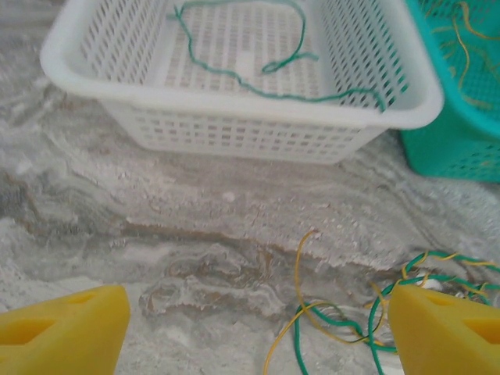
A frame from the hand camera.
Input: Someone directly in front of the camera, looking back at it, wants to face the teal basket near 458,146. Should they turn left or right?
Output: left
Input: If a grasp were aimed at the exact centre of this view, on which side of the gripper would the white basket near 117,52 be, left or right?
Output: left
Input: Which half of the photo should I crop off to keep the part of the teal basket near 458,146, left or right?
Output: left
